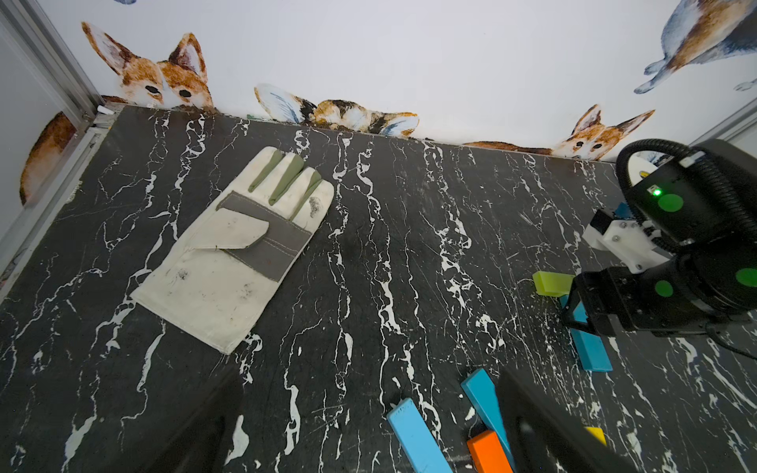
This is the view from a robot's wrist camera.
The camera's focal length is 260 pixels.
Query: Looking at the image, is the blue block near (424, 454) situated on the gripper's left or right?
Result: Right!
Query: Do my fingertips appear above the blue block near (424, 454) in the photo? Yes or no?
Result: Yes.
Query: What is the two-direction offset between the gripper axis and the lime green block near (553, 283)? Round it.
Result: Shift 26 cm to the right and 14 cm down.
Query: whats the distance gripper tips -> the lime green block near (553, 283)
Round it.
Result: Around 38 cm, I'd say.
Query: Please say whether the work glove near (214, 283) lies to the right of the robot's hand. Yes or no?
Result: no
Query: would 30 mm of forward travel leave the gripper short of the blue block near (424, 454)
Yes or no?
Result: yes
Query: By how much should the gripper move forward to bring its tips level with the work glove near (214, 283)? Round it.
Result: About 18 cm along the axis.
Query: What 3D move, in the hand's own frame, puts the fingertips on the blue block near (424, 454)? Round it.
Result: In the end effector's own frame, reaching the blue block near (424, 454) takes a move of 5 cm to the right, 20 cm down and 7 cm forward.
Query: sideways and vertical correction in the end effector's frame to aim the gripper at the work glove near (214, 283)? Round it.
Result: Aligning the claw with the work glove near (214, 283) in the tool frame takes 18 cm to the left and 10 cm down.
